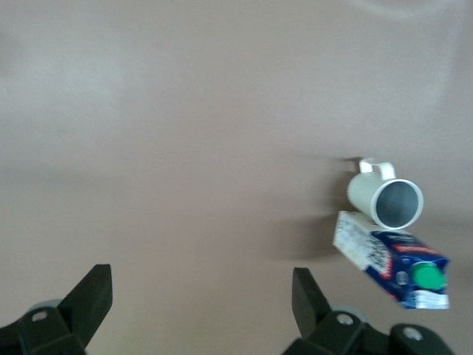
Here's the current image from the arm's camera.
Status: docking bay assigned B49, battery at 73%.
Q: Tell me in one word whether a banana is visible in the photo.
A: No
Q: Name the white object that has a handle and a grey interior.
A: A mug
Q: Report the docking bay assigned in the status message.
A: The assigned docking bay is B49.
Q: How far to the left or right of where the gripper is pointing is the milk at x=398, y=264? Give it in centimeters.
A: 25.5 cm to the right
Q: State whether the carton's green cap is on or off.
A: On
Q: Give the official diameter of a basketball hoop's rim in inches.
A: 18 inches
